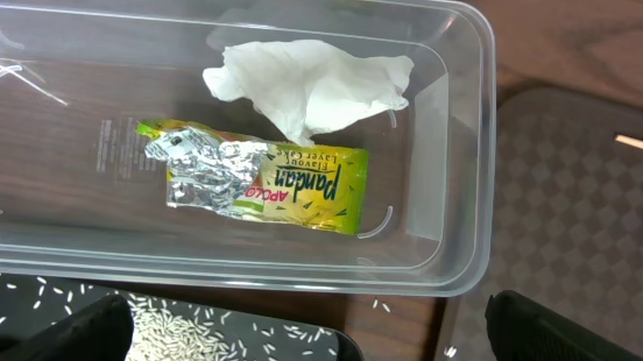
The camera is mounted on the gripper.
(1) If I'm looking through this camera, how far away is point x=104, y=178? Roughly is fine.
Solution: Its depth is about 250 millimeters.
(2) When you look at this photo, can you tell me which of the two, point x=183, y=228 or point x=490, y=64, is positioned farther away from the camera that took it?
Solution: Point x=183, y=228, by depth.
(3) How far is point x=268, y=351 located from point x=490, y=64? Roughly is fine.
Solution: Straight line: 212 millimeters.
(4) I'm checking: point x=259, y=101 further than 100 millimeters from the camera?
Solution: yes
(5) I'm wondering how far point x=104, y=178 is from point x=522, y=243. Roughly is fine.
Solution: The distance is about 290 millimeters.
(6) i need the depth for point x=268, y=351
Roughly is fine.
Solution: About 247 millimeters from the camera.
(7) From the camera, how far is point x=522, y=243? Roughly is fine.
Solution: 265 millimeters, roughly.
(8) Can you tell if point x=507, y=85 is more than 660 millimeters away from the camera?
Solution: no
